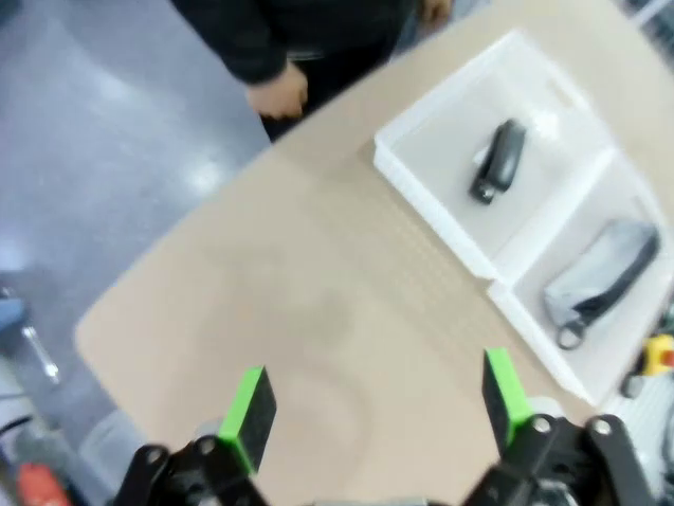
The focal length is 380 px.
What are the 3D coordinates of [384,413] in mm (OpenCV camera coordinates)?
(56, 190, 425)

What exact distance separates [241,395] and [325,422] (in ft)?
1.080

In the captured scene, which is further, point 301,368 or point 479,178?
point 479,178

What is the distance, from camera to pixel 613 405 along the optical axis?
604 mm

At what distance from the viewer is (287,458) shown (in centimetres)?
40.6

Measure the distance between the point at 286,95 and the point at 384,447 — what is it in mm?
507

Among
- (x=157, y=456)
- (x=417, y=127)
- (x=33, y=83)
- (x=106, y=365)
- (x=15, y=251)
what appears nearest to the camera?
(x=157, y=456)

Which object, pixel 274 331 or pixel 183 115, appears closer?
pixel 274 331

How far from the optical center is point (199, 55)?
1408 mm

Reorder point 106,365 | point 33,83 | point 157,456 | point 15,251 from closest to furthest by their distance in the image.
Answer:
point 157,456 < point 106,365 < point 15,251 < point 33,83

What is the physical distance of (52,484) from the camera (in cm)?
92.5

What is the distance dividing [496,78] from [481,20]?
0.120 metres

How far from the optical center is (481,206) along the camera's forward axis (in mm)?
466

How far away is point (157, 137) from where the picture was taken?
1.356 m

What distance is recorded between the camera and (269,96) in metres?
0.537

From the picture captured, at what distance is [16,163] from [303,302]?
1.726m

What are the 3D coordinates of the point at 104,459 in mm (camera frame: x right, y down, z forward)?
(-924, 815, 1162)

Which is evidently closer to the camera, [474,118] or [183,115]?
[474,118]

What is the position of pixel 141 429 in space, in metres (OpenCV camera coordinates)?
(-0.238, 0.213, 0.390)

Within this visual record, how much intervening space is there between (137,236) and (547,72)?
4.497 feet

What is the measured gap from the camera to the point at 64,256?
1.263 m

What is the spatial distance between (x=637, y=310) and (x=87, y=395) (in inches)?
65.98

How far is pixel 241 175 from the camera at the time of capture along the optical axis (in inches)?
17.33
